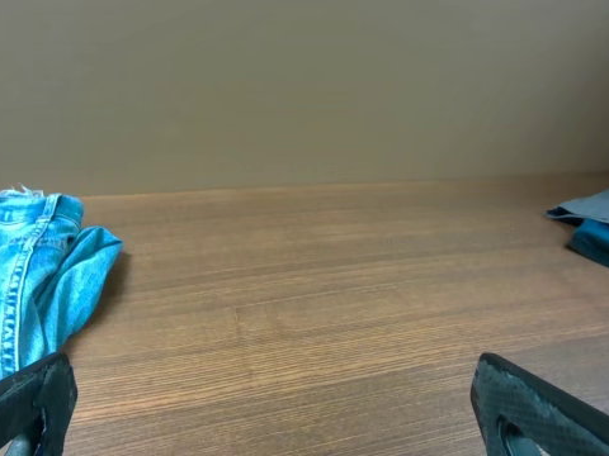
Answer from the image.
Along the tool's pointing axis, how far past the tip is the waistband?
Approx. 31.4 centimeters.
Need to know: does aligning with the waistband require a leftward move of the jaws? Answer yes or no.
Yes.
